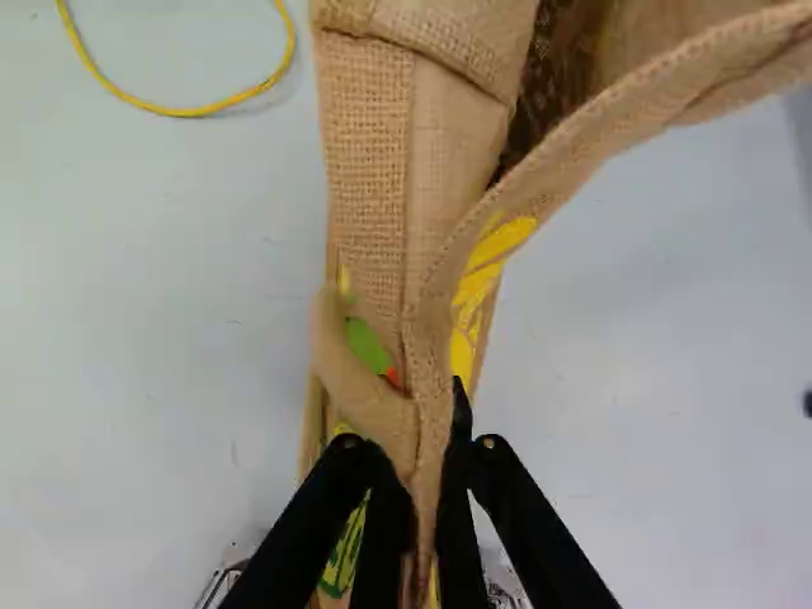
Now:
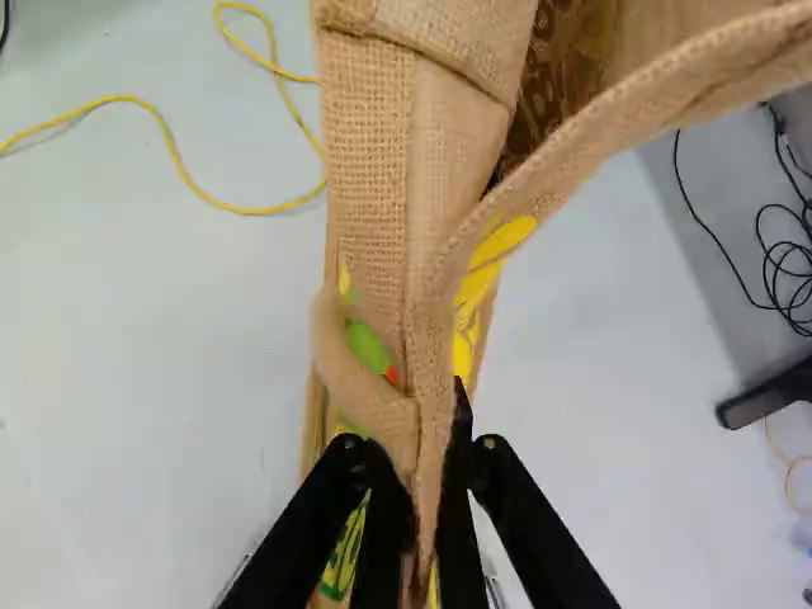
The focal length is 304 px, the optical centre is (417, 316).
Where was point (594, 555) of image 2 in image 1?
[631, 553]
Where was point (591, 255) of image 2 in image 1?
[685, 183]
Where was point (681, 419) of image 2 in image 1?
[762, 406]
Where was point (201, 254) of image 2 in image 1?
[121, 181]
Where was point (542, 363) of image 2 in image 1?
[597, 336]
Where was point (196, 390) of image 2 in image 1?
[142, 367]
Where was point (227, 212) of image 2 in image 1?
[150, 115]
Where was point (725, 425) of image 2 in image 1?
[808, 414]
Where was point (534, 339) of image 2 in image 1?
[590, 303]
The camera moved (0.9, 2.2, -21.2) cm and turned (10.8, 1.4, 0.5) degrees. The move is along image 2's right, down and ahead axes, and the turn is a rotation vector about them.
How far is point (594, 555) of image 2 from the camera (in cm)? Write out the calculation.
In image 1: (631, 553)
Lens distortion: small
Without the rotation = (631, 553) rotated by (-10.8, -1.4, -0.5) degrees = (662, 654)
Shift in y = 654 − 555 = 99 px
Pixels from centre = 654 − 316 = 338 px
Depth = (focal length × move down − pixels from centre × move ahead) / shift = (304 × 2.2 − 338 × (-21.2)) / 99 = (668.8 − (-7165.6)) / 99 = 7834.4 / 99 = 79.1 cm
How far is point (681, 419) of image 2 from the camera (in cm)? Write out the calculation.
In image 1: (762, 406)
Lens distortion: too large to triangulate
Depth ≈ 80.7 cm
